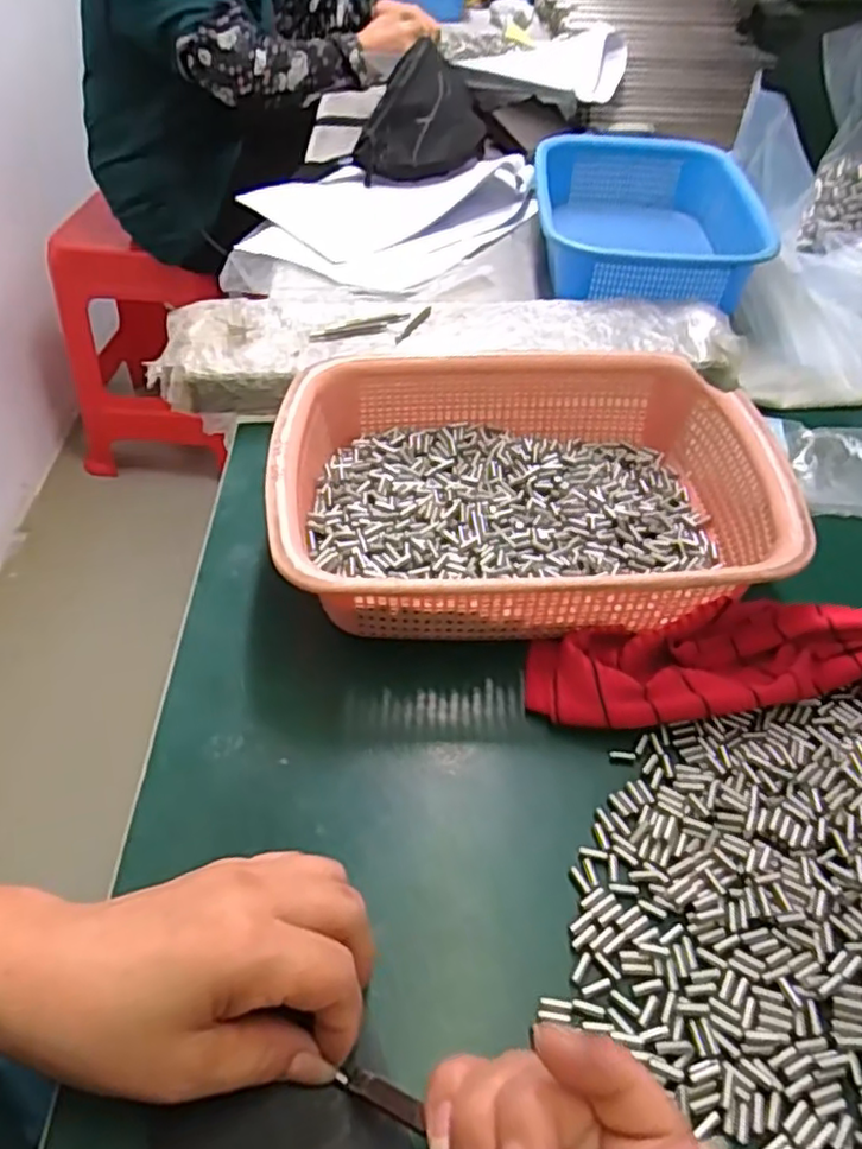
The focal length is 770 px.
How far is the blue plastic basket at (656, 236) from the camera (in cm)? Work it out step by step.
Edges: (540, 227), (775, 228)
Real size ≈ 23.9 cm
Apparent size = √((775 − 540)² + (228 − 227)²) = 235 px
Distance = focal length × real size / apparent size = 770 × 23.9 / 235 = 78.3 cm
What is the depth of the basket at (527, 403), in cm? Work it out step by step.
Edges: (264, 503), (806, 503)
Real size ≈ 33.7 cm
Apparent size = 806 − 264 = 542 px
Distance = focal length × real size / apparent size = 770 × 33.7 / 542 = 47.9 cm
